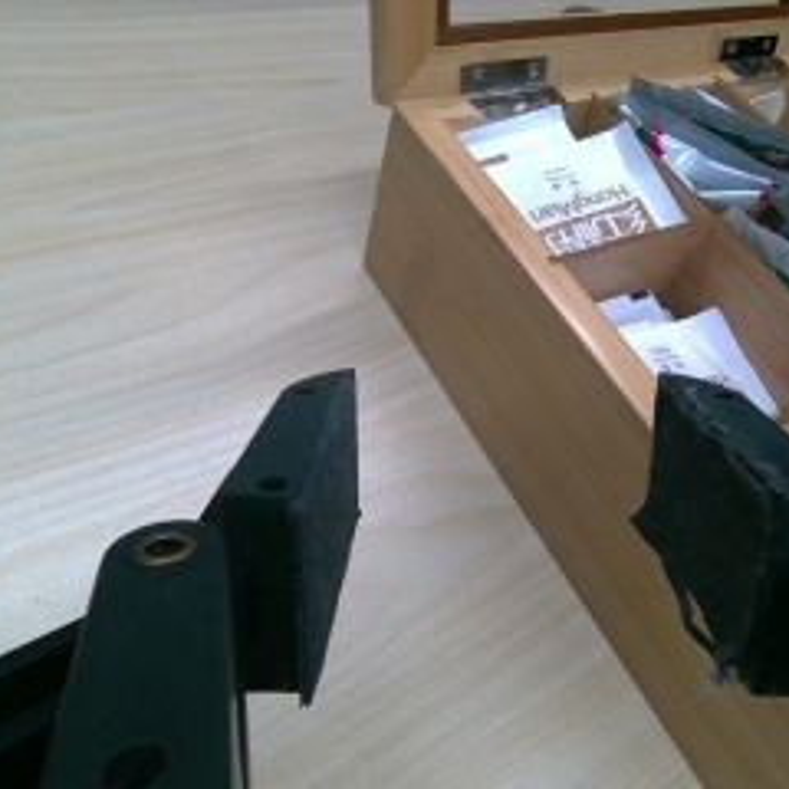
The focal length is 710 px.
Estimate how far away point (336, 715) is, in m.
0.189
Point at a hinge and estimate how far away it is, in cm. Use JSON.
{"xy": [507, 90], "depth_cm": 25.4}
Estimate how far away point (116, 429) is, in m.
0.224
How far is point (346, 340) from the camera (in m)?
0.265
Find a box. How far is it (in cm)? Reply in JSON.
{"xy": [547, 379], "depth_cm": 20.5}
